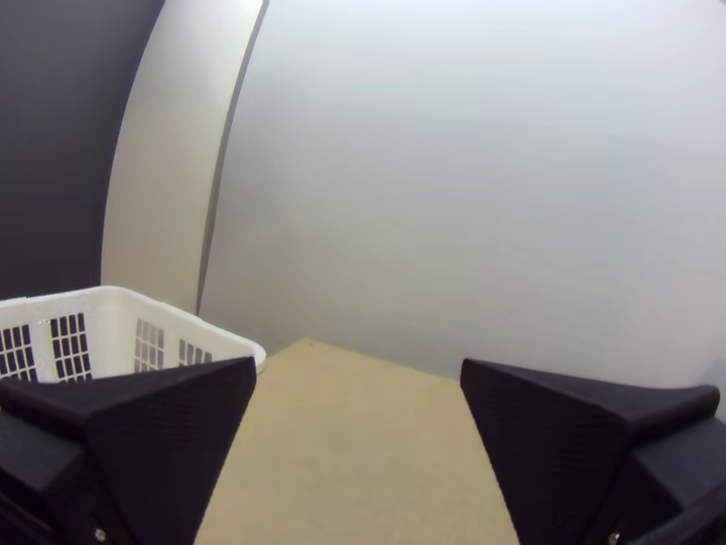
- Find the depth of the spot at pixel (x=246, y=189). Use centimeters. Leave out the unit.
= 77.4
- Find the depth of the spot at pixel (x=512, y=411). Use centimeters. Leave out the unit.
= 7.7
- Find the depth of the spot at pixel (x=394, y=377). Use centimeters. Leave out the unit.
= 49.0
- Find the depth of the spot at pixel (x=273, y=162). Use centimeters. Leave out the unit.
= 75.0
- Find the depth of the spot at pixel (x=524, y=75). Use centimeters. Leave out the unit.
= 57.7
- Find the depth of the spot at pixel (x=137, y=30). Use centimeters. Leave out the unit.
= 87.9
